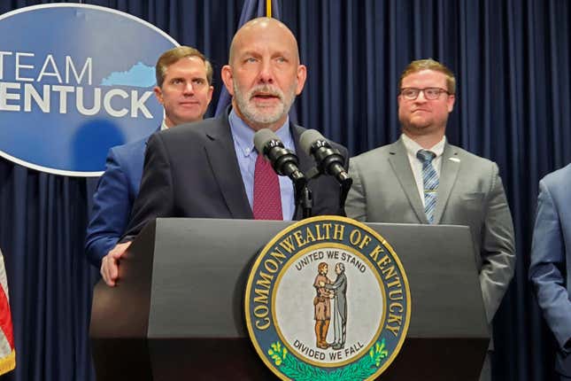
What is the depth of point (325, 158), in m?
2.464
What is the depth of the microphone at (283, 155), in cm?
244.1
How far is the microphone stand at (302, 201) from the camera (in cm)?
242.5
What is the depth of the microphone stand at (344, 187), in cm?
245.2
